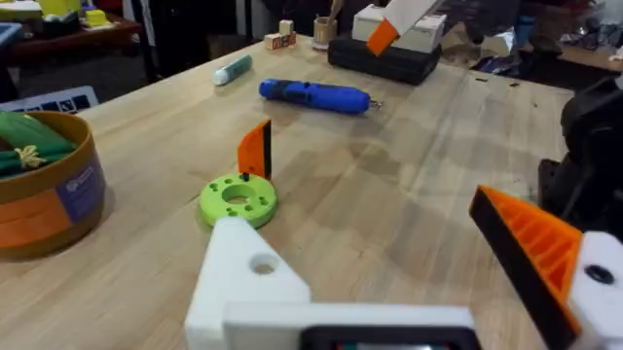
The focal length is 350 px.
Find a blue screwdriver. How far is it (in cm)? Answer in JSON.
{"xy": [313, 94], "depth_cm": 63.1}
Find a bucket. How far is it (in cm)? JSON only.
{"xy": [44, 194], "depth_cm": 31.6}
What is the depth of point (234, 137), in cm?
55.7
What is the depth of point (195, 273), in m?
0.345
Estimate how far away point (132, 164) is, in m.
0.485
